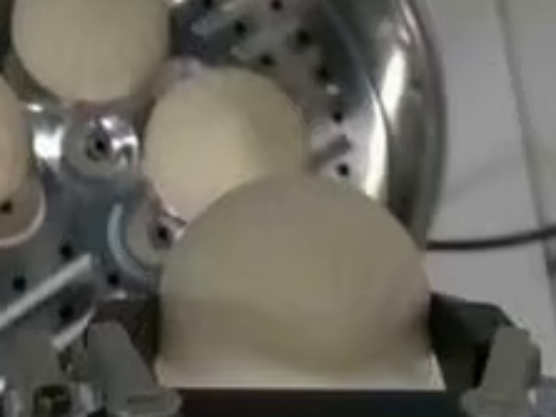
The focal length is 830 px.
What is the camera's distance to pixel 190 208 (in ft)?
1.19

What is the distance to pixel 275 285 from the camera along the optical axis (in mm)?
227

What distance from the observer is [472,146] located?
0.58m

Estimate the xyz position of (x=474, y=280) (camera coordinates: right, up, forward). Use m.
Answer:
(0.127, -0.046, 0.547)

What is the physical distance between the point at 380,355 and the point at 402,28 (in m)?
0.18

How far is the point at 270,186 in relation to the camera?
240mm

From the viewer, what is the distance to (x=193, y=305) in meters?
0.23

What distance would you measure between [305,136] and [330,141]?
3.2cm

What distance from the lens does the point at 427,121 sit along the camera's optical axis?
339 mm

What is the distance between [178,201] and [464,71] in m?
0.31

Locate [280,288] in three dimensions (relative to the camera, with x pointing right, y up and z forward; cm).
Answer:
(0.0, -2.1, 22.7)

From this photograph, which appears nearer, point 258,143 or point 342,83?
point 258,143

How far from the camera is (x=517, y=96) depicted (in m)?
0.59

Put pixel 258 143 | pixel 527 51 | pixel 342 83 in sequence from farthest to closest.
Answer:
pixel 527 51 > pixel 342 83 > pixel 258 143

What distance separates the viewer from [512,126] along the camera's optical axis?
0.59 metres

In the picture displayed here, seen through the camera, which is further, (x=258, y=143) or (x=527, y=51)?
(x=527, y=51)

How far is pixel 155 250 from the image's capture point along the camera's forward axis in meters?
0.37

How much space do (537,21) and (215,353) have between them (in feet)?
1.55

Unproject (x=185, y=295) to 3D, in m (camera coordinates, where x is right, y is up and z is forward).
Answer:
(-0.026, -0.024, 0.233)

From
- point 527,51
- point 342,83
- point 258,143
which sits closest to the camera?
point 258,143

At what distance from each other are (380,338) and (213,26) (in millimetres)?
230

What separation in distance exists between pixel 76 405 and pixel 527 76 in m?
0.51
